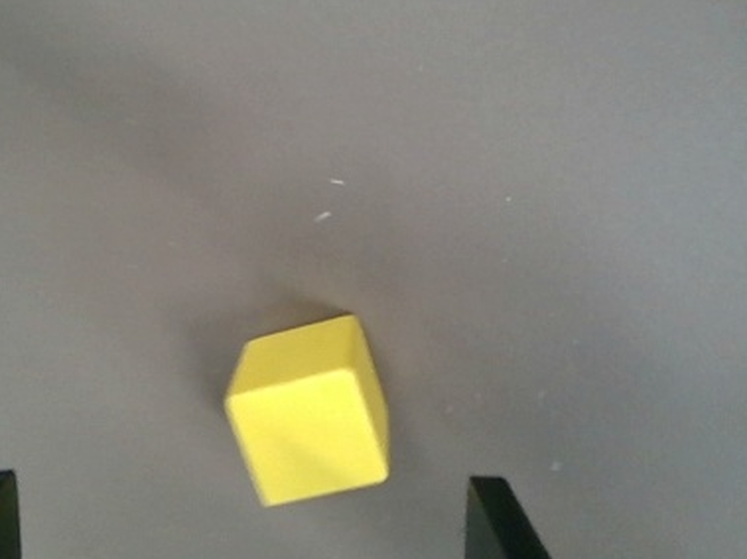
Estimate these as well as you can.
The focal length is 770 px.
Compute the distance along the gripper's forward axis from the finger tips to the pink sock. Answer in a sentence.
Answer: I can't answer that: there isn't a pink sock in the photo.
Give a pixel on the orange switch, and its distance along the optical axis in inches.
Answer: I don't see any orange switch in this image.
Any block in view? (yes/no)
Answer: yes
